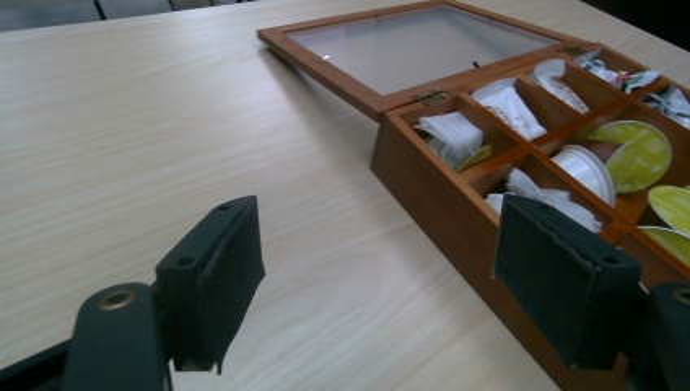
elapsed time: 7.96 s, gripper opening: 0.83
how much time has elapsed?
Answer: 7.96 s
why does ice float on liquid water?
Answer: water expands as it freezes, so ice is less dense than the liquid.
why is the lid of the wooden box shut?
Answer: it isn't shut, the lid is open
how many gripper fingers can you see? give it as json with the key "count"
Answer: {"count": 2}
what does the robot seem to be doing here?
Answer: it seems to be reaching toward a compartment box on the table, maybe to take something out or close the lid.
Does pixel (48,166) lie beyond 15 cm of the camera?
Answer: yes
